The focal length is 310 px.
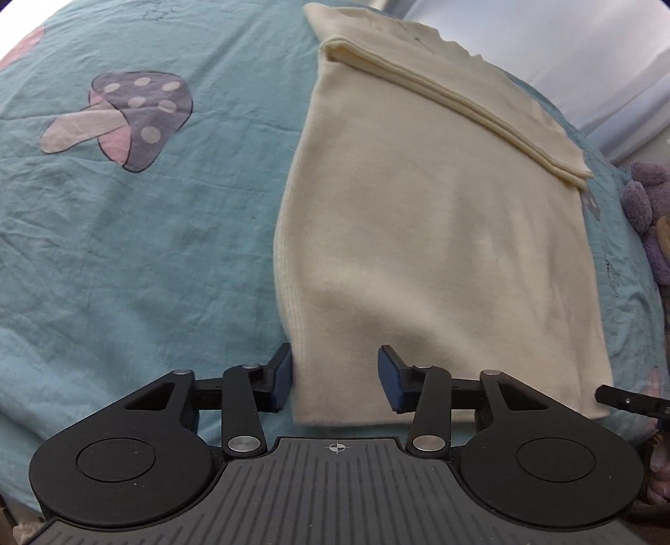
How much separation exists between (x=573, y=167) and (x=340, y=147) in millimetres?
363

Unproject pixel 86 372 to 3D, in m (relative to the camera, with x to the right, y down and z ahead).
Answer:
(-0.130, 0.049, 0.120)

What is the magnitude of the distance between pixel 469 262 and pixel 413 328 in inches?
3.08

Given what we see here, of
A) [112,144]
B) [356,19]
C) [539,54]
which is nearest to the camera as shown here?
[112,144]

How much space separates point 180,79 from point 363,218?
20.0 centimetres

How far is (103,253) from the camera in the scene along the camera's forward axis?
0.143 metres

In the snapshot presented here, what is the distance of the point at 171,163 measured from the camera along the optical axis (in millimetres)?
176

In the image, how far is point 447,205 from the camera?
22.9cm

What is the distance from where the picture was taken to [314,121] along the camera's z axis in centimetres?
21.1

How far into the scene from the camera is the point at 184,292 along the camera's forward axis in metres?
0.153

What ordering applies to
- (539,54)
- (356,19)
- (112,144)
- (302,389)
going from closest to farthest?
(302,389), (112,144), (356,19), (539,54)

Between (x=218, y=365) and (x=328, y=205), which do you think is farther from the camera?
(x=328, y=205)

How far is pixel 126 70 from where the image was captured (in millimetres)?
193

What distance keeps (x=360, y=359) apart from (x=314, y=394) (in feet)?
0.104

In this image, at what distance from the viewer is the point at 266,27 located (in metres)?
0.269

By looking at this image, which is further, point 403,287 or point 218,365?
point 403,287

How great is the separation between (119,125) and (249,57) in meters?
0.143

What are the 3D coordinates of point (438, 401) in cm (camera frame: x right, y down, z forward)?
(2.8, 3.4, 8.0)

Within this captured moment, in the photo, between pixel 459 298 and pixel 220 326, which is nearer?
pixel 220 326

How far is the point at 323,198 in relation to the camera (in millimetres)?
193

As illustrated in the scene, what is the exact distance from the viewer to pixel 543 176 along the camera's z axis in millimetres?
318

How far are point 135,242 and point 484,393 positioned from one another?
0.181 metres

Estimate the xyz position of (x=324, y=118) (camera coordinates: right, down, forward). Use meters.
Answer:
(-0.009, -0.123, 0.218)
